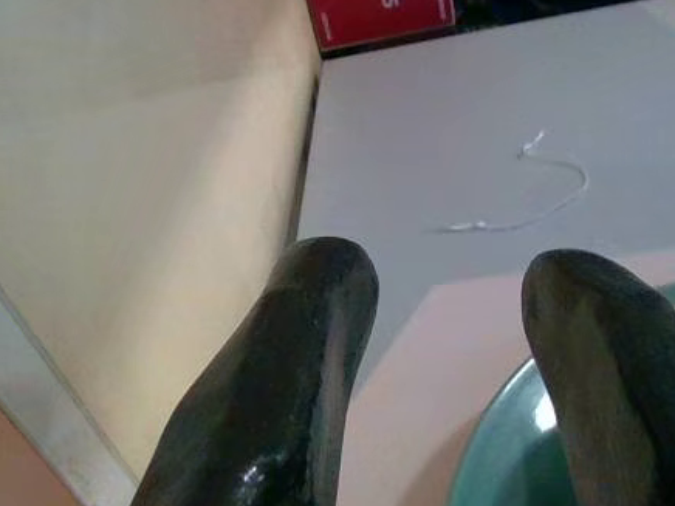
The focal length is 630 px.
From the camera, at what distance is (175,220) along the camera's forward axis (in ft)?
0.86

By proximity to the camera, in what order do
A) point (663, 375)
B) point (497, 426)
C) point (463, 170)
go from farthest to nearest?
point (463, 170)
point (497, 426)
point (663, 375)

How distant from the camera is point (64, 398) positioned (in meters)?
0.18

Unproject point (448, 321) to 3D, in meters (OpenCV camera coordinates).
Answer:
(0.055, 0.034, 0.313)

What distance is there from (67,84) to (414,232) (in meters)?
0.22

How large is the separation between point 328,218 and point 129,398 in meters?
0.22

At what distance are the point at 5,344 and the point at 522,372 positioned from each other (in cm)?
15.6

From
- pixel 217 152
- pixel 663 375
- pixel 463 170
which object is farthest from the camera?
pixel 463 170

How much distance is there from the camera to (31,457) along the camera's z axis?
0.16 meters

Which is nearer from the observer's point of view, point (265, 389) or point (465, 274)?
point (265, 389)

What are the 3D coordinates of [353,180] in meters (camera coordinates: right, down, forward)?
(0.012, -0.051, 0.442)

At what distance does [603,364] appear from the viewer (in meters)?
0.07

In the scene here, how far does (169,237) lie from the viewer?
0.26m

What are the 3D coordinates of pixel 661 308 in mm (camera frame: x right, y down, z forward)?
(38, 7, 72)

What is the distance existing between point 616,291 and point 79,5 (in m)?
0.20

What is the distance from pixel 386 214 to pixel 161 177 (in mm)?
175

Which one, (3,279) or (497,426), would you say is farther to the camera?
(497,426)

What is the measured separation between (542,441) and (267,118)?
0.28 meters

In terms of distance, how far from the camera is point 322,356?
7.0 centimetres

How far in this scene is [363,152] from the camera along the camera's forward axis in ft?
1.55

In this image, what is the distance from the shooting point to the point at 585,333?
76mm

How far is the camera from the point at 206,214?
296 millimetres

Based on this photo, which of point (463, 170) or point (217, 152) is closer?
point (217, 152)
